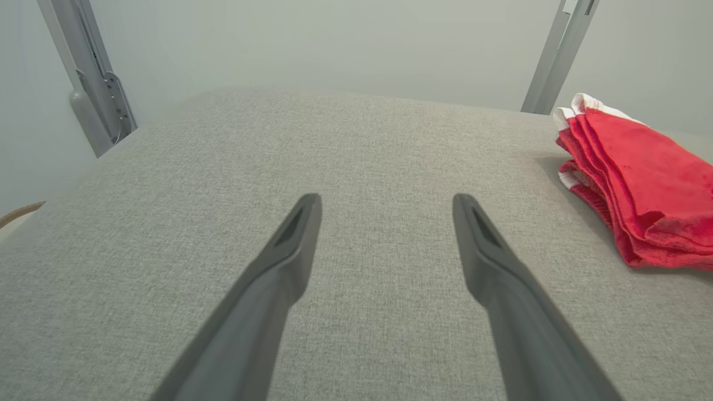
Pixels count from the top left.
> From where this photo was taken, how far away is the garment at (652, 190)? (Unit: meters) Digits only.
0.232
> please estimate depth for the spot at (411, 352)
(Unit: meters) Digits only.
0.183
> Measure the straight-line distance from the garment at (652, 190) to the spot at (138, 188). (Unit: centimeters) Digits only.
41.2
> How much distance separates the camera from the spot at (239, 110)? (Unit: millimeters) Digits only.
394
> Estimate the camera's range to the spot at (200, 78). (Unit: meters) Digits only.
0.765
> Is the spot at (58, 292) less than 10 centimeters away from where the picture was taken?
No
